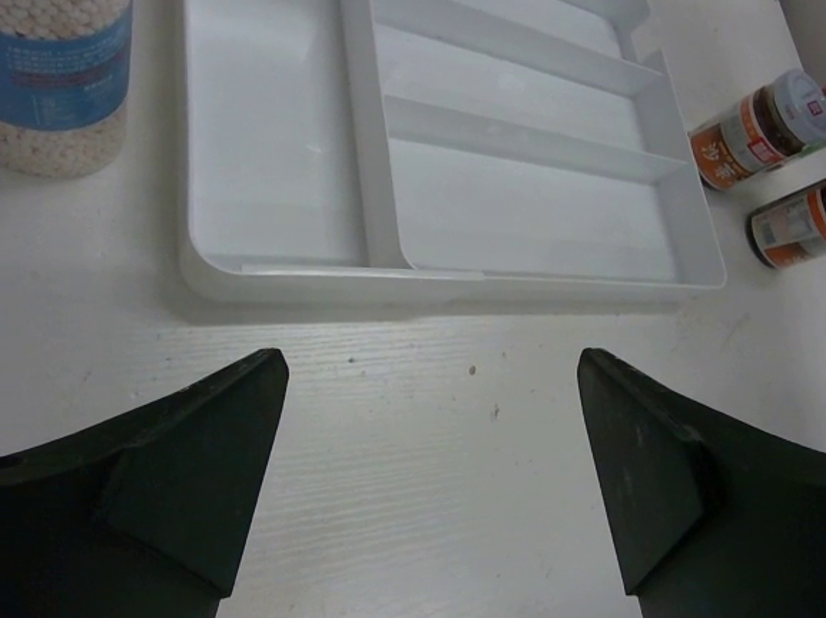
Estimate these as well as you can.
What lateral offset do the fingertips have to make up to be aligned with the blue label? 122 millimetres left.
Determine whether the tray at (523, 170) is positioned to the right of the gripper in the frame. Yes.
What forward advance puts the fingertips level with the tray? 223 millimetres.
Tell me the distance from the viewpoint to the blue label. 181 millimetres.
